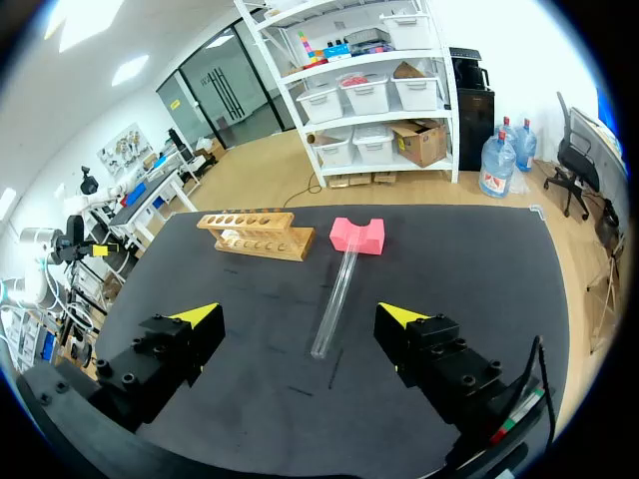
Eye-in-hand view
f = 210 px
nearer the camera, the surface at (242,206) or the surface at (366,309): the surface at (366,309)
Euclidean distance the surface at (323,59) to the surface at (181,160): 10.4 ft
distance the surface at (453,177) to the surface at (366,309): 5.1 ft
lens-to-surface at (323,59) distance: 3.4 ft
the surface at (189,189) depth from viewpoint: 10.7 ft
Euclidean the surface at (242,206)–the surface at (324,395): 7.1 ft
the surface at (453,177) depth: 4.2 ft
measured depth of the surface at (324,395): 0.7 ft
